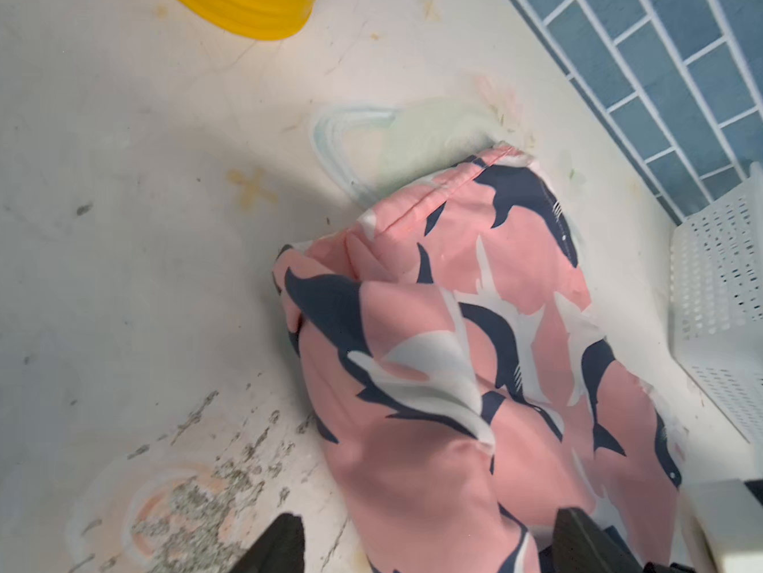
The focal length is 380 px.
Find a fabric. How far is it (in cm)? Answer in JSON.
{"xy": [551, 443], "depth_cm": 22.9}
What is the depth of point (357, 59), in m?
0.244
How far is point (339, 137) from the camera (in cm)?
22.3
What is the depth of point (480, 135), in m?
0.307
